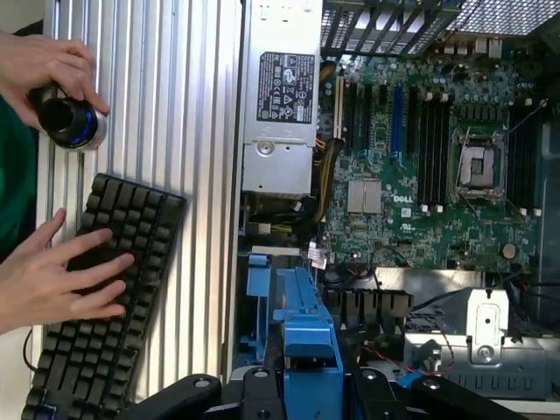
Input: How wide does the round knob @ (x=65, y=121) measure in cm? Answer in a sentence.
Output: Width-wise, the round knob @ (x=65, y=121) comes in at 6.3 centimetres.
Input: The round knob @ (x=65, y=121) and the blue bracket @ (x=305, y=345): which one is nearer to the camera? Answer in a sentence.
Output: From the camera's viewpoint, the closer of the round knob @ (x=65, y=121) and the blue bracket @ (x=305, y=345) is the blue bracket.
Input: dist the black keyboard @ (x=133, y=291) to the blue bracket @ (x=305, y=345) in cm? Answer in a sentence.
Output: In the real scene, the black keyboard @ (x=133, y=291) and the blue bracket @ (x=305, y=345) are separated by 38.5 centimetres, point to point.
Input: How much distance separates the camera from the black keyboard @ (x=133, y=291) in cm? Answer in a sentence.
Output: Measured from the camera, the black keyboard @ (x=133, y=291) is 44.7 centimetres away.
